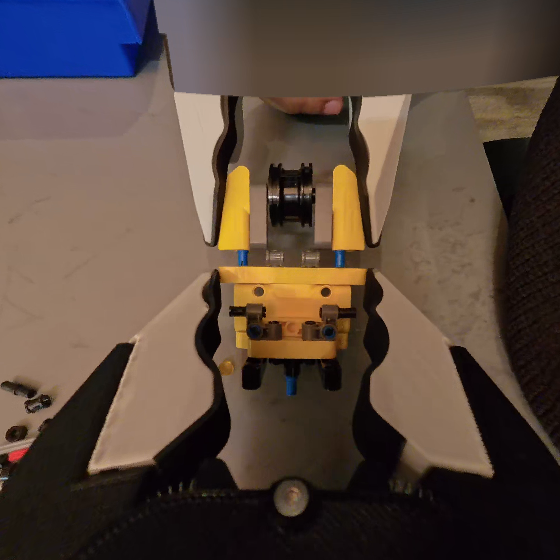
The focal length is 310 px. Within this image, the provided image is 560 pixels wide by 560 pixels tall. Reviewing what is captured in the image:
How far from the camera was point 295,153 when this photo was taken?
233mm

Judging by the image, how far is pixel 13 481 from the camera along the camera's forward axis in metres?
0.06

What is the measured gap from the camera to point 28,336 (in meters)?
0.18

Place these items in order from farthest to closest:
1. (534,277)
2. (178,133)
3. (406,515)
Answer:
(178,133)
(534,277)
(406,515)

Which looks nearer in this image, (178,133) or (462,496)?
(462,496)

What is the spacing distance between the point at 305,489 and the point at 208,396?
0.03 metres

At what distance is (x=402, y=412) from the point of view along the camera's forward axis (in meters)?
0.07

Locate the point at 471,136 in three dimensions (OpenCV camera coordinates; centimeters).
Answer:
(14.7, -10.8, 23.5)

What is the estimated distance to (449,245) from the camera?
0.636 ft

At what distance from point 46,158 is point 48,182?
0.076ft

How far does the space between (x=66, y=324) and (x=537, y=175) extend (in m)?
0.28

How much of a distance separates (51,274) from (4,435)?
0.295ft

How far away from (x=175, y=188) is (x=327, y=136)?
0.12 meters

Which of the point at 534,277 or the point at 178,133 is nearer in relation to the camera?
the point at 534,277

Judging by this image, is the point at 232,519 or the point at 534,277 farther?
the point at 534,277

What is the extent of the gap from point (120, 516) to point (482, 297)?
0.20m

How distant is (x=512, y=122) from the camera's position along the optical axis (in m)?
1.26

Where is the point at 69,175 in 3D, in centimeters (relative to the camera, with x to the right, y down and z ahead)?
(-14.6, -7.1, 22.9)

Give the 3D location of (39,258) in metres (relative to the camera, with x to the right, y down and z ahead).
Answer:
(-0.147, -0.011, 0.200)

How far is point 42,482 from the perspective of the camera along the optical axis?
2.24 inches

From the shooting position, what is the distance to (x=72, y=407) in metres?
0.07

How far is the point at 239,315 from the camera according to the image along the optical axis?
0.14m

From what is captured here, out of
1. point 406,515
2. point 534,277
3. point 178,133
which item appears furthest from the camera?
point 178,133
